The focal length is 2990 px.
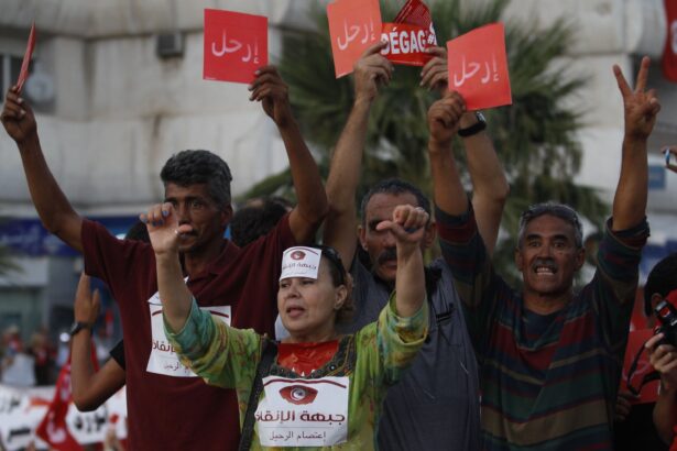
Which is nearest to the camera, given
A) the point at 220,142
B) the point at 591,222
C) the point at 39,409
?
the point at 39,409

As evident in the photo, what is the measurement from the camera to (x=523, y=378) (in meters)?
9.30

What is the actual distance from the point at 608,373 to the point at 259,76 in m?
1.42

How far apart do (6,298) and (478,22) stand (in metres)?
22.9

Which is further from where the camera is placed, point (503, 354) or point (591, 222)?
point (591, 222)

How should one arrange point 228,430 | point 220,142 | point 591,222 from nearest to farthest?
point 228,430 < point 591,222 < point 220,142

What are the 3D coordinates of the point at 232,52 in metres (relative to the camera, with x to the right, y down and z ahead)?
(-0.34, -0.55, 9.55)

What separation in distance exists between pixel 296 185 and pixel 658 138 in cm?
4181

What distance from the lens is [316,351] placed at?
8555 millimetres

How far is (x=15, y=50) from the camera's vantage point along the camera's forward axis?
4594cm

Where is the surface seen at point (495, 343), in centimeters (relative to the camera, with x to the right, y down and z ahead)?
(50, 38, 948)

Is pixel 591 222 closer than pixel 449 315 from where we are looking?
No

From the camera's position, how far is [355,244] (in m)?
9.38

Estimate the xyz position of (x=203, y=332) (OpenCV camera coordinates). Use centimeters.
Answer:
(-38, 30, 838)

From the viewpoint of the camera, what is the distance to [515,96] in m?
26.3

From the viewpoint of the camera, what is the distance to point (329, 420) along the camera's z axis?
825 cm

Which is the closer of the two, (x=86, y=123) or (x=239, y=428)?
(x=239, y=428)

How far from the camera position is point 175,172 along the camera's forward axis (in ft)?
30.9

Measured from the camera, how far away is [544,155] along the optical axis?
2719 cm

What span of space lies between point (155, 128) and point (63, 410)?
26759 millimetres

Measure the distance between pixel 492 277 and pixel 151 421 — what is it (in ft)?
4.08

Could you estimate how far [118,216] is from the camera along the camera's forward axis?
46.7 metres

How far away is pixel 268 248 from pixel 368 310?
0.47 m
